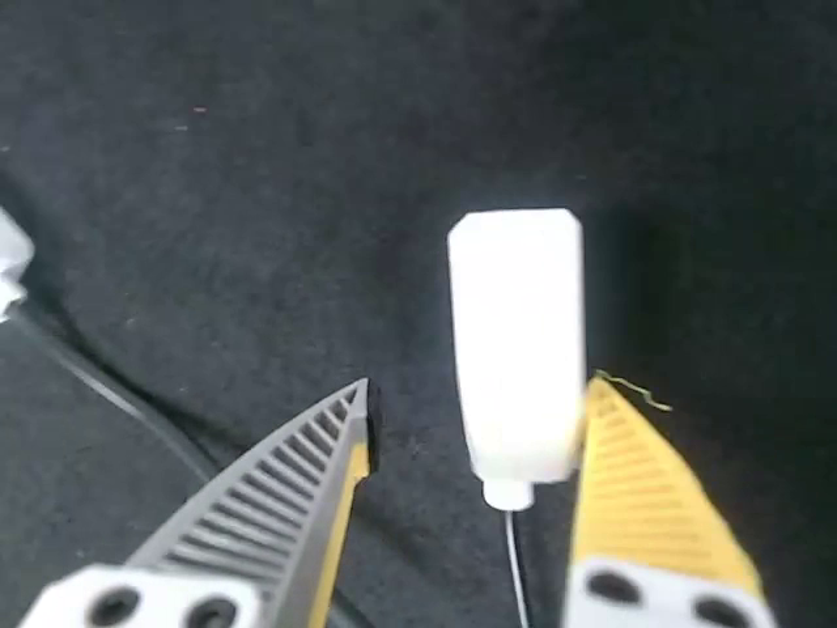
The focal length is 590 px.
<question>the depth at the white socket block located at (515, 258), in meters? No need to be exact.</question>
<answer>It's roughly 0.10 m from the lens.</answer>
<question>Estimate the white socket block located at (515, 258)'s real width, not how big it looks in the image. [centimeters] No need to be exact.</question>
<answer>Somewhere near 2 cm.</answer>
